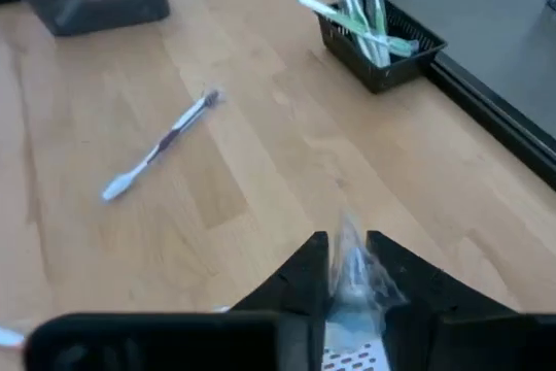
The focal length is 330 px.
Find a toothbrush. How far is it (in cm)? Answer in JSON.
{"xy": [120, 183], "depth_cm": 34.5}
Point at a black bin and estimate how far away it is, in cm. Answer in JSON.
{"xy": [72, 17], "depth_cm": 48.6}
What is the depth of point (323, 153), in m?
0.38
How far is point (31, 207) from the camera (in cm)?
33.3
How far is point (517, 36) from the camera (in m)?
2.08
